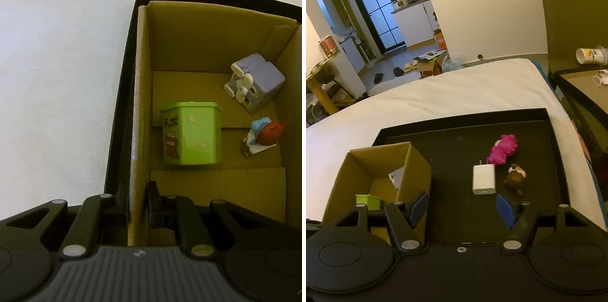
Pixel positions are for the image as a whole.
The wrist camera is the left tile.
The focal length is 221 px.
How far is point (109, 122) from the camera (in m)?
0.24
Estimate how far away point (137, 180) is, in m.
0.12
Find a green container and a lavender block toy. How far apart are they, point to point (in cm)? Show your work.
Green container: pixel (190, 134), depth ~ 16.4 cm
Lavender block toy: pixel (256, 81), depth ~ 17.7 cm
Difference in the image plane ~ 8.4 cm
Depth difference = 17.7 - 16.4 = 1.3 cm
Straight-line distance = sqrt(difference in the image plane**2 + depth difference**2) = sqrt(8.4**2 + 1.3**2) = 8.5 cm
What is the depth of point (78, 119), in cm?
24.5
